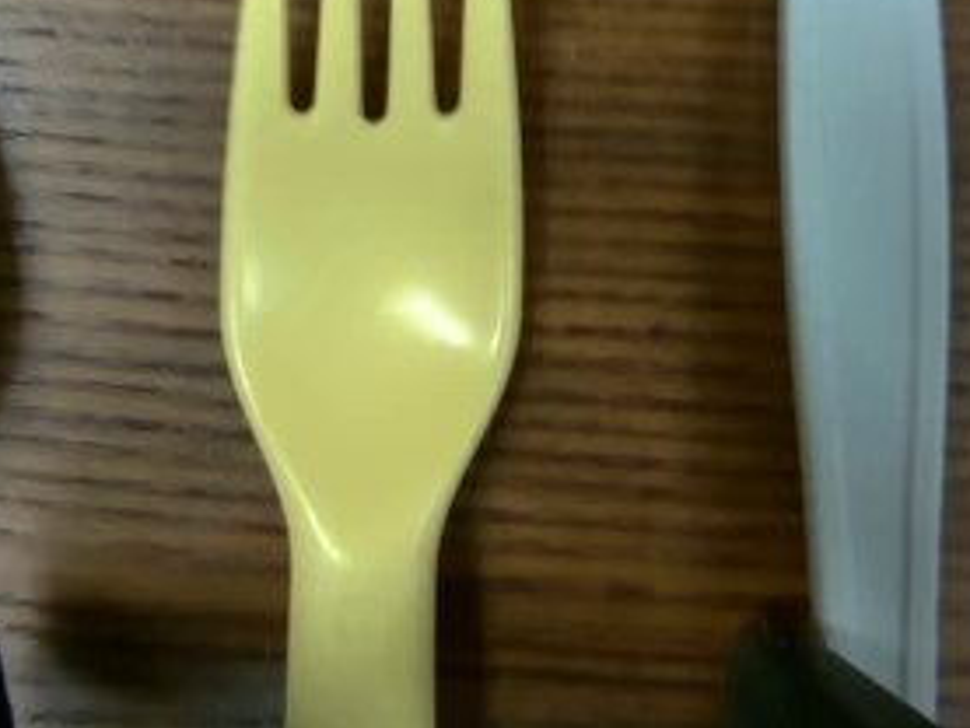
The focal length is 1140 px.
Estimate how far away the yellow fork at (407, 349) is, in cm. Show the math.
Physical span ≈ 2.4 cm
Edge pixels: (229, 349), (513, 349)
Span in pixels = 513 - 229 = 284 px
Distance = focal length * physical span / span in pixels = 1140 * 2.4 / 284 = 9.6 cm
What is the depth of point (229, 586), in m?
0.106
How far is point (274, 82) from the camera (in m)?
0.099
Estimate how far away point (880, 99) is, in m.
0.099
